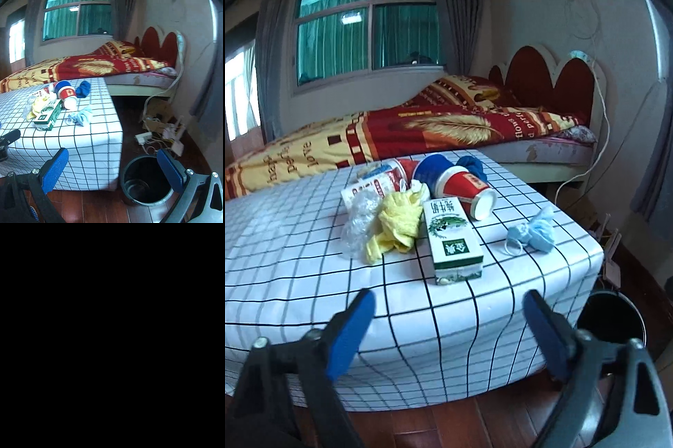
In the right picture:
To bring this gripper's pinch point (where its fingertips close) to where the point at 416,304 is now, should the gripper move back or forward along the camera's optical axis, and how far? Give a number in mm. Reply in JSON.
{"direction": "forward", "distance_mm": 80}

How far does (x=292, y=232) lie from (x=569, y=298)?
0.499 m

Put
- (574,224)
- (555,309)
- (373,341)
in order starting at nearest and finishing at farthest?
(373,341) → (555,309) → (574,224)

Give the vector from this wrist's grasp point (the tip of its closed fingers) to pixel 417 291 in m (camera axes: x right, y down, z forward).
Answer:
(-0.033, 0.032, 0.091)

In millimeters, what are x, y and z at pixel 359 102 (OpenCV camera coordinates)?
(-858, -1191, 1667)

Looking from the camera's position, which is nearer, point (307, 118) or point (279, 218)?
point (279, 218)

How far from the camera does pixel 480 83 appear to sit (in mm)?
1373

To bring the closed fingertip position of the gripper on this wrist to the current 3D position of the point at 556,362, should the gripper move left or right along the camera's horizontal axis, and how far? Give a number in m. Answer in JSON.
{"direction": "right", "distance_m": 0.046}

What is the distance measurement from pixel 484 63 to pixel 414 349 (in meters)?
2.384

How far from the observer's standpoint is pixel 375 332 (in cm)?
18.8

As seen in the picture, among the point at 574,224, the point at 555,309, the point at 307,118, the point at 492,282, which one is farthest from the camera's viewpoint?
the point at 307,118

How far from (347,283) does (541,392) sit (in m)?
0.592

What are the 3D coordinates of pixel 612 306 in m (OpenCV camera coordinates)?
(0.456, 0.222, 0.418)

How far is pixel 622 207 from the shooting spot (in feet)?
2.628

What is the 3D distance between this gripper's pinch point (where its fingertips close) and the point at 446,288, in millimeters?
99

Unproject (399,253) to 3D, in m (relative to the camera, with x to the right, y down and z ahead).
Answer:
(-0.066, 0.039, 0.274)

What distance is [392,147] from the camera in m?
0.632

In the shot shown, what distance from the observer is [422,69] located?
169.5cm

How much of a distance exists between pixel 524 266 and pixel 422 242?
0.460 ft

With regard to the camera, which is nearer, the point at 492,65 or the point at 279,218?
the point at 279,218

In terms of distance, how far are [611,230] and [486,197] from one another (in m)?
1.008

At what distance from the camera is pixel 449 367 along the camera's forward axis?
0.960 ft

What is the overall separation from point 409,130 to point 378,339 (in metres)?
0.633

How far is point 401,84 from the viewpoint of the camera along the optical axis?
1.694 metres

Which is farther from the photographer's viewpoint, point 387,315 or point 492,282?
point 492,282

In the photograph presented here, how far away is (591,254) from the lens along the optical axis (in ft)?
0.846

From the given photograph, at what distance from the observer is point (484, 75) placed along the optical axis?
1.776 metres
